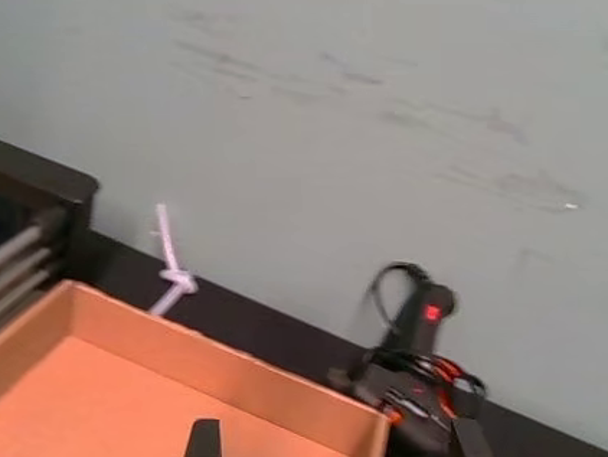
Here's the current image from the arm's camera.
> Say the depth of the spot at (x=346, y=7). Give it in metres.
0.334m
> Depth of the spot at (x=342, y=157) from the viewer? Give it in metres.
0.371m
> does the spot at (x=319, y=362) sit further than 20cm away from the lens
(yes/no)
Yes
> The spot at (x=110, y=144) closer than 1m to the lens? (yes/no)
Yes
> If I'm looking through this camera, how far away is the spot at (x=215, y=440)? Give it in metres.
0.167m
